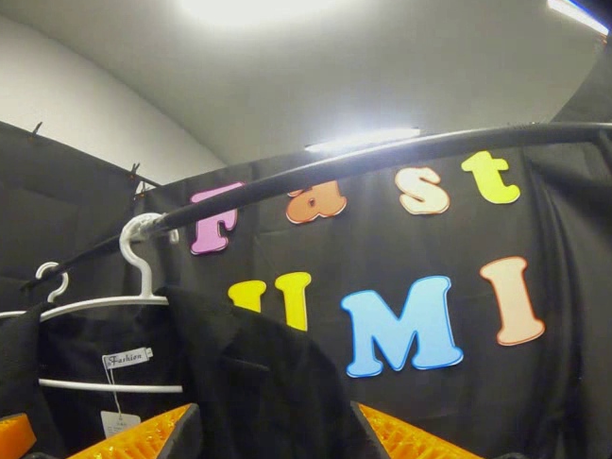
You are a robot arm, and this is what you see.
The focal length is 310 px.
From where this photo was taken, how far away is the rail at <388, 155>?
From where the picture was taken, the rail at <388, 155> is about 19.5cm away.
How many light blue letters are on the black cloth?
There is one light blue letter.
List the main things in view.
black rail, white hangers, dark garment, tags, colourful letters, black cloth, ceiling lights, orange gripper fingers
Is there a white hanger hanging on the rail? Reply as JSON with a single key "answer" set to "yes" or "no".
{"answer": "yes"}
